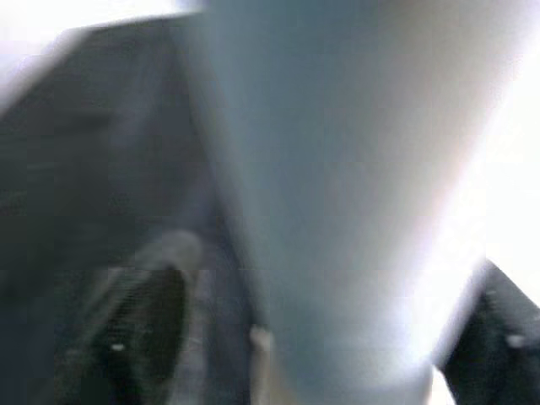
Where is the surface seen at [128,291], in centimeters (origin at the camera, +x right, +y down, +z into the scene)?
(-2.8, 1.8, 6.7)

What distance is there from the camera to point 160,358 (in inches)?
2.82

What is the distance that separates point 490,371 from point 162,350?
0.064 m

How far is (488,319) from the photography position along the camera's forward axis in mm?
62

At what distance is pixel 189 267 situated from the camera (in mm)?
88

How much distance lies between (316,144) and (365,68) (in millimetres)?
12

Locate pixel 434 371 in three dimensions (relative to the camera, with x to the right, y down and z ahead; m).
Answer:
(0.034, 0.035, 0.070)

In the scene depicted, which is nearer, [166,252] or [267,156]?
[267,156]

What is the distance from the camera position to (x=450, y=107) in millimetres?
42

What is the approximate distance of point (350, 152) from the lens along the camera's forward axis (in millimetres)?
46

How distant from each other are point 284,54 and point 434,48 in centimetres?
1.7

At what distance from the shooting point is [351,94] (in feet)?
0.138

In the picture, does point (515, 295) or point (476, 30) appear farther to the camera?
point (515, 295)

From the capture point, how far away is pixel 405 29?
3.7 centimetres

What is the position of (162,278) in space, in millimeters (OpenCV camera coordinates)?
(-24, 18, 75)

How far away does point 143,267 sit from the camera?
0.248 feet

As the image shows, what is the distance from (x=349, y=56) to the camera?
0.040m

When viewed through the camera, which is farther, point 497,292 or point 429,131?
point 497,292

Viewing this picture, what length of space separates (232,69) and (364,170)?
0.024 metres

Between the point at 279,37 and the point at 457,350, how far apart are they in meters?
0.068
